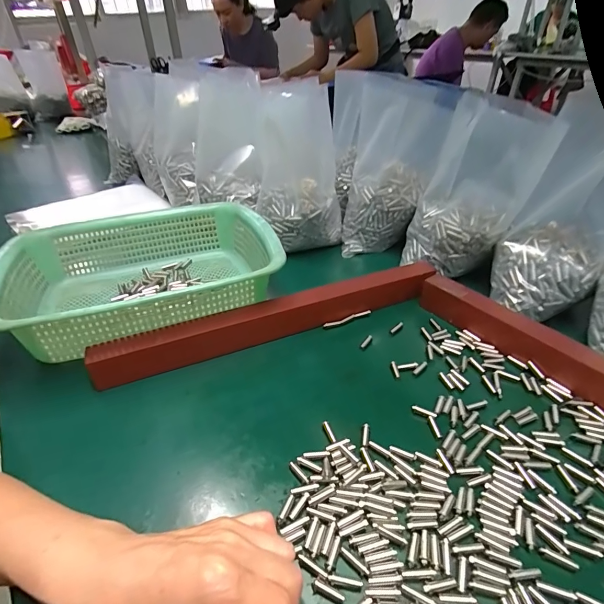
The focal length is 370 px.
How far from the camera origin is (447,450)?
0.299m

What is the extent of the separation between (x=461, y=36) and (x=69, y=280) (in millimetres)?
2507

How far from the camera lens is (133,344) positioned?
351 mm

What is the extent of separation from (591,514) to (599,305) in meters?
0.209

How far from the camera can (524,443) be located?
0.304 metres

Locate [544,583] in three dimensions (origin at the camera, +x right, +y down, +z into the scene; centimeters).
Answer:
(14.6, 17.0, 22.4)

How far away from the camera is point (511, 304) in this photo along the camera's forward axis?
418 mm

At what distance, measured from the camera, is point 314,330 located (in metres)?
0.430

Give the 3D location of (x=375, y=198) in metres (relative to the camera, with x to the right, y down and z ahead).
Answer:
(0.104, -0.146, 0.531)

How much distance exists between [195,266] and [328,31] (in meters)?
1.402

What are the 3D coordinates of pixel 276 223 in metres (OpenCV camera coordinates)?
(-0.038, -0.114, 0.538)

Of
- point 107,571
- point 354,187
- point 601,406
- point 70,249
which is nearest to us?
point 107,571

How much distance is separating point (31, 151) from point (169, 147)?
0.829m

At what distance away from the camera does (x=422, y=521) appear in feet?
0.835

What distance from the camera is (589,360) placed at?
1.151 feet

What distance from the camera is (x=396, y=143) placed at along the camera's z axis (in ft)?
1.589

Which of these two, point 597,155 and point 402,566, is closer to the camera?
point 402,566

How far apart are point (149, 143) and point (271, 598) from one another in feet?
2.606

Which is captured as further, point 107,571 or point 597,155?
point 597,155

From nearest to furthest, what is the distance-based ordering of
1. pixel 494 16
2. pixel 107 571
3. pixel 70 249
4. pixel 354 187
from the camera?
pixel 107 571, pixel 70 249, pixel 354 187, pixel 494 16

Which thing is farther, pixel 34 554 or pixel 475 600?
pixel 475 600

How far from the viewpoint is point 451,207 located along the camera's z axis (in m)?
0.464

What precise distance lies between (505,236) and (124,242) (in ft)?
1.596
